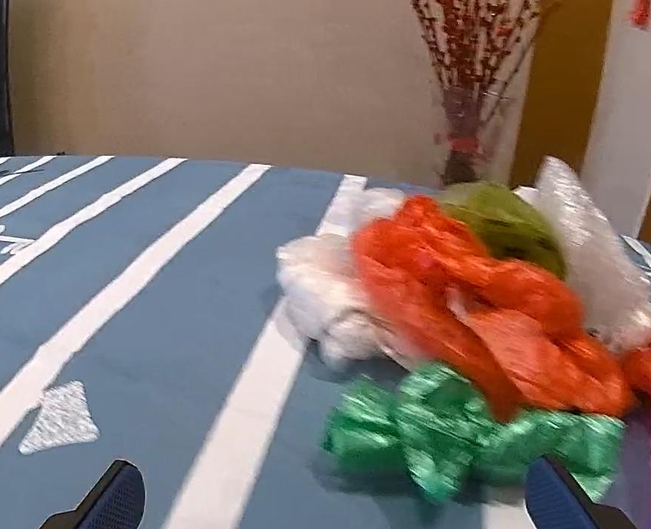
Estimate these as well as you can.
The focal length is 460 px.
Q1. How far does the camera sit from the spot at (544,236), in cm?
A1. 24.9 centimetres.

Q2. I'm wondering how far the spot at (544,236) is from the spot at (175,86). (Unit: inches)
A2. 39.2 inches.

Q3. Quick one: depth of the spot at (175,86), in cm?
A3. 101.2 centimetres.

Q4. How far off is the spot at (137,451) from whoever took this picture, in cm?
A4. 18.9 centimetres.

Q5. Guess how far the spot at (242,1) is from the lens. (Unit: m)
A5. 0.901 metres.

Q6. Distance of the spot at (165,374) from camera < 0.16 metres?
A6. No.

